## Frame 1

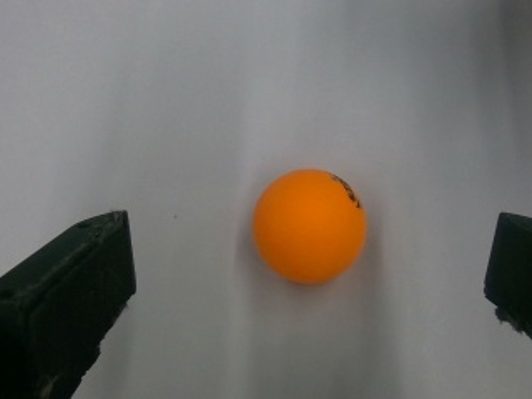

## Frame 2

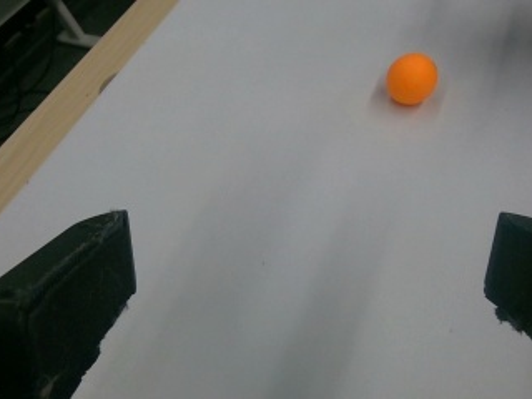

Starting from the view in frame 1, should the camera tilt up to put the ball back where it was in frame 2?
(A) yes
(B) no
(B)
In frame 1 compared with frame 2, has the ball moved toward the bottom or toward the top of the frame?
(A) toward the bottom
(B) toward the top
(A)
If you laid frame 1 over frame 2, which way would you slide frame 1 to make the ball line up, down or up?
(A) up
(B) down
(A)
